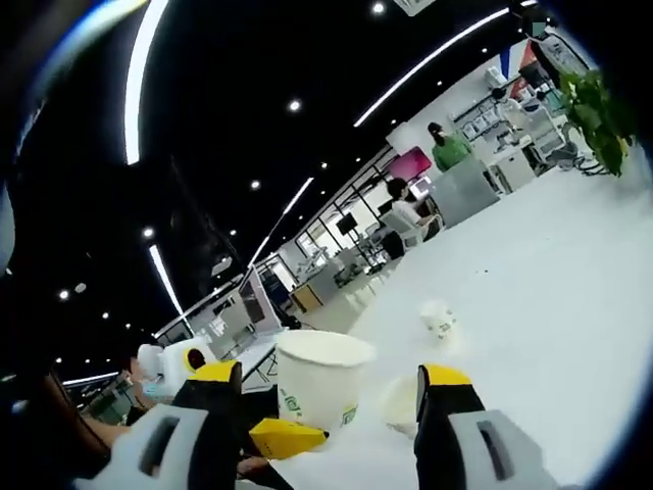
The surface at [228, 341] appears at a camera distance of 4.55m.
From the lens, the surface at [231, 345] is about 4.55m away.
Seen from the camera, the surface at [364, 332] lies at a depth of 0.67m.
